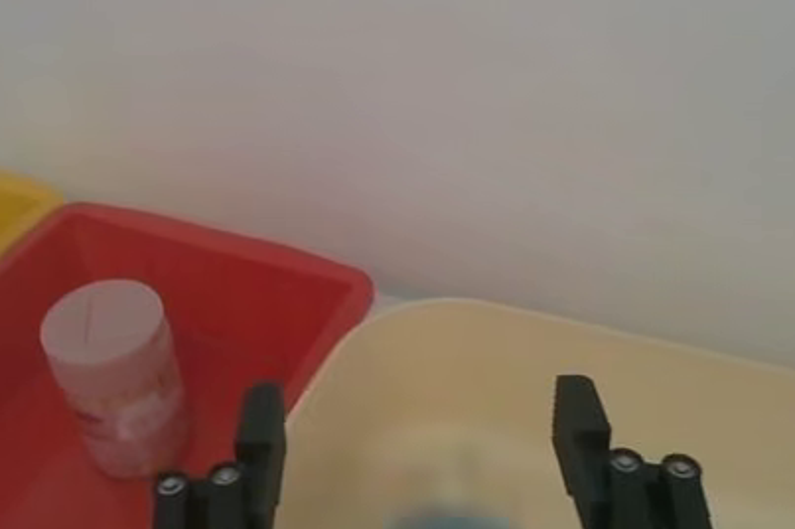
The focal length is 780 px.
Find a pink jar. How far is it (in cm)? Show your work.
Location: (103, 332)
Edges: (68, 397), (174, 361)
Apparent size = sqrt((174 - 68)^2 + (397 - 361)^2) = 112 px
Real size: about 4.3 cm
Depth = focal length * real size / apparent size = 780 * 4.3 / 112 = 29.9 cm
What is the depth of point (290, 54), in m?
0.387
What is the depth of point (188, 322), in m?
0.400
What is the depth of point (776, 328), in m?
0.355
